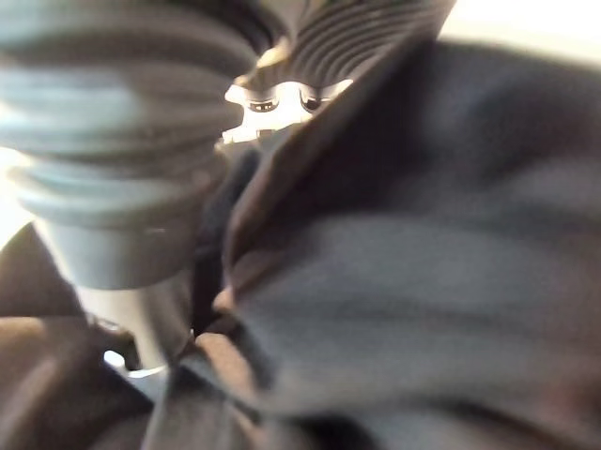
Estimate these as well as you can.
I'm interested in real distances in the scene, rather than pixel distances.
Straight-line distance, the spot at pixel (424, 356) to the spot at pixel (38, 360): 9.0 cm.
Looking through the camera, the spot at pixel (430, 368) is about 5.9 cm away.
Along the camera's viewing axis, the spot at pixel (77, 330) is 7.8 cm out.
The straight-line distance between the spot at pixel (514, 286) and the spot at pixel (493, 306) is 0.7 cm.
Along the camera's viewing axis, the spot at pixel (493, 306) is 6.6 cm out.
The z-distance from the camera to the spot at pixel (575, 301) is 6.4 cm.
